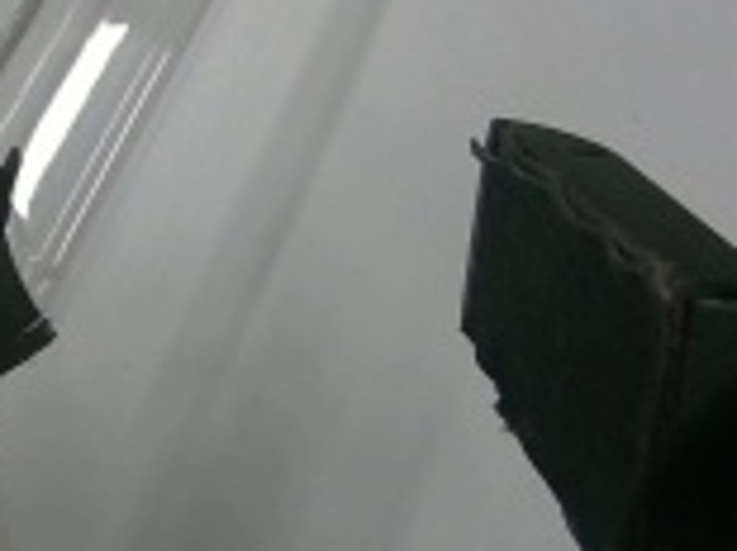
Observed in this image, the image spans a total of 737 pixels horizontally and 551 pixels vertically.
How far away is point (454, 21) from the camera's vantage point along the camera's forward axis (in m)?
0.25

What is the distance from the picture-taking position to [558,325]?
0.09 m

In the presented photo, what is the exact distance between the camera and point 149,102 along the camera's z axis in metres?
0.23

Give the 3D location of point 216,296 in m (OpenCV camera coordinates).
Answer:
(-0.031, 0.004, 0.212)

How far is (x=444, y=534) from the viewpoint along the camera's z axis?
0.652 ft

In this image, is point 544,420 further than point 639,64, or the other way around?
point 639,64

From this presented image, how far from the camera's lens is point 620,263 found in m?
0.08

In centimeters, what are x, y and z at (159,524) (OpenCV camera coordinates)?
(-3.9, 4.6, 19.3)

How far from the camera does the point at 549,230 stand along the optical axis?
9.3cm

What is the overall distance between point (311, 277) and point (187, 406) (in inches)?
1.45

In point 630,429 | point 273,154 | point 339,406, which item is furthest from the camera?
point 273,154

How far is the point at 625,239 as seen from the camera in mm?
85

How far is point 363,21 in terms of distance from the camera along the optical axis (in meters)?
0.24

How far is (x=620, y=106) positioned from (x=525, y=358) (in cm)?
15.4

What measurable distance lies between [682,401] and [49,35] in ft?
0.64

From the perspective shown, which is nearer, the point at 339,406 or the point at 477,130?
the point at 339,406

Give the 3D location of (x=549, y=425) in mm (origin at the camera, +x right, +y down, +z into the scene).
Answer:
(15, 12, 94)

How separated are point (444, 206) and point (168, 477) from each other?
0.08 metres

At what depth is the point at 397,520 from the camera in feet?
0.65

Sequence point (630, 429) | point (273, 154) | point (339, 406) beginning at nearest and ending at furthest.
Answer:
point (630, 429), point (339, 406), point (273, 154)

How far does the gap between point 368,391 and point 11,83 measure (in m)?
0.11

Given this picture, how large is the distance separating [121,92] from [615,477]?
0.17 metres

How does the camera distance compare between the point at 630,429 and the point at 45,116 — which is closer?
the point at 630,429
